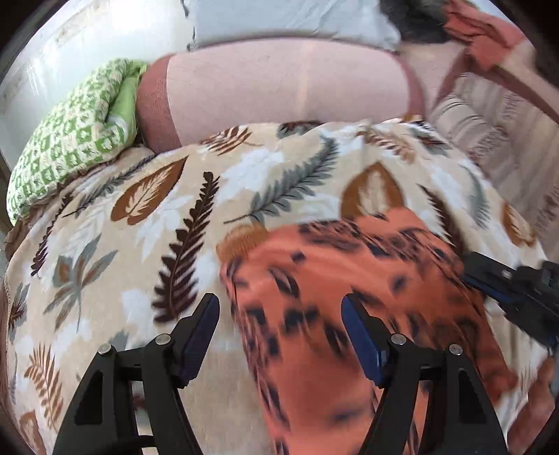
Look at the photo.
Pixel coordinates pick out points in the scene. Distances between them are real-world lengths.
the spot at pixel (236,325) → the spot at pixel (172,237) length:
14 cm.
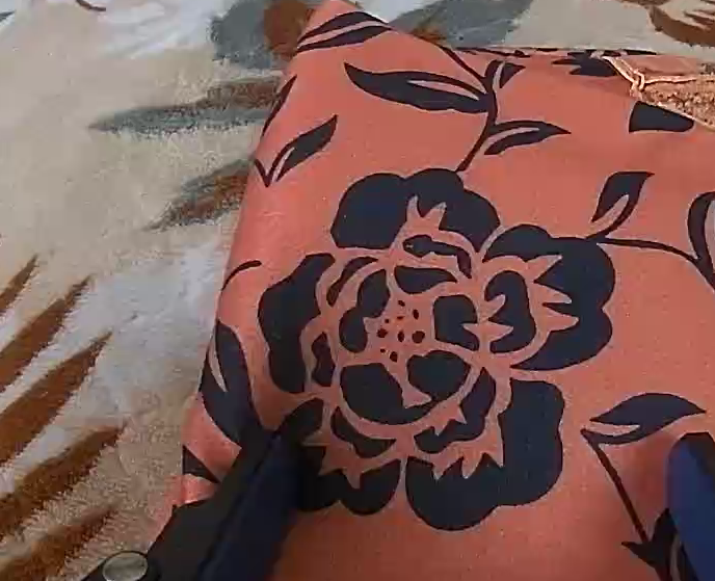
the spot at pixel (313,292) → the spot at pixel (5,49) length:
21 cm.
